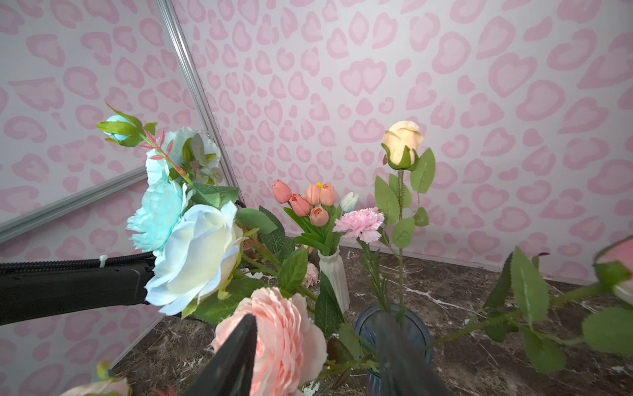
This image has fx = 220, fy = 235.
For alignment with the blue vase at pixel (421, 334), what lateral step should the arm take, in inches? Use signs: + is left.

-5.6

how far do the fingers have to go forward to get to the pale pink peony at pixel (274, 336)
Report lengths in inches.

1.0

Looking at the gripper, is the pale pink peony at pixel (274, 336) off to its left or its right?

left

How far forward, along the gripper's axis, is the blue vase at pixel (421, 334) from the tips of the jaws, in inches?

5.1

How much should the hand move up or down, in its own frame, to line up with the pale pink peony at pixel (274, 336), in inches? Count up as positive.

-1.8

